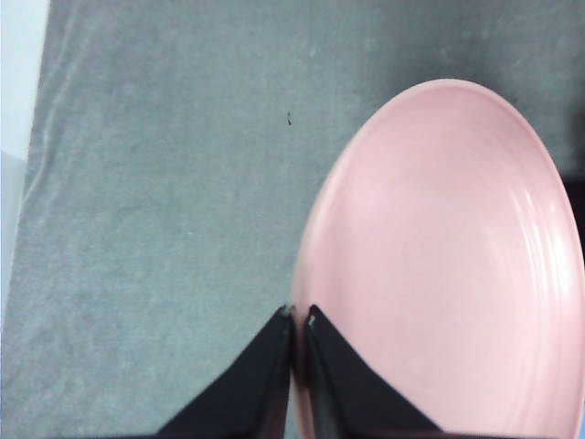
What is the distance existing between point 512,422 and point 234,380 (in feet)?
0.643

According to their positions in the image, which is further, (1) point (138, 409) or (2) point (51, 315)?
(2) point (51, 315)

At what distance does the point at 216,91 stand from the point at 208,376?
0.325 m

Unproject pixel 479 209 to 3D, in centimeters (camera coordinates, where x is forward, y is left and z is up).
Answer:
(22.0, -9.5, 0.5)

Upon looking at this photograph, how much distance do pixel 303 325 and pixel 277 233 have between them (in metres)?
0.335

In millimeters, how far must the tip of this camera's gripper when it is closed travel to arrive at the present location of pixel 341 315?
47

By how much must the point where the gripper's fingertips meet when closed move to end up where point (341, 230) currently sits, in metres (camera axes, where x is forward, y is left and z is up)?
(0.045, -0.016, 0.026)

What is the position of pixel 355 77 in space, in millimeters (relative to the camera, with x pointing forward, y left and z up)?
(468, -63, 161)

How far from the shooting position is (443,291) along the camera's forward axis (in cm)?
20.4

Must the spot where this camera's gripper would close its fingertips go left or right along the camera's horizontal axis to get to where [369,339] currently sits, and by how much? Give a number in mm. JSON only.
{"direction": "right", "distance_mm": 29}

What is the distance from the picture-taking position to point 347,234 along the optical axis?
0.563 feet

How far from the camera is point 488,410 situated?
211 millimetres

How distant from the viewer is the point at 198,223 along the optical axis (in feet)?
1.539

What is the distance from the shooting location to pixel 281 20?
50.7 centimetres

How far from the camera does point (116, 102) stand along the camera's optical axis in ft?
1.754

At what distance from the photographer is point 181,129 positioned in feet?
1.652

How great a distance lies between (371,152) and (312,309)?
8.2cm

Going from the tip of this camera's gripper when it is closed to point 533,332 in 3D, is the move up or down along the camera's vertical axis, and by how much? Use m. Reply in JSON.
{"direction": "down", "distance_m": 0.034}

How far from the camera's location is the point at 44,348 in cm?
47.6

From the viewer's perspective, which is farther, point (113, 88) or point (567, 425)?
point (113, 88)

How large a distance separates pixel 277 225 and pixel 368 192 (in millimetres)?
275

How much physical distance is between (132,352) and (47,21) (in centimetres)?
49.1

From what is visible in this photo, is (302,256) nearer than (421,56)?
Yes

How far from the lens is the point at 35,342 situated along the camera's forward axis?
48.1 cm

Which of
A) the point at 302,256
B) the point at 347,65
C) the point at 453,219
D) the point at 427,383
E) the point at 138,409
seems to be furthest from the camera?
the point at 347,65

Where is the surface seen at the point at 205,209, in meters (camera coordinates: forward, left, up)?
(0.471, 0.107, 0.012)

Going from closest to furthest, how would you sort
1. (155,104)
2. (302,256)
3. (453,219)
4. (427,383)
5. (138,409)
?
(302,256) → (427,383) → (453,219) → (138,409) → (155,104)
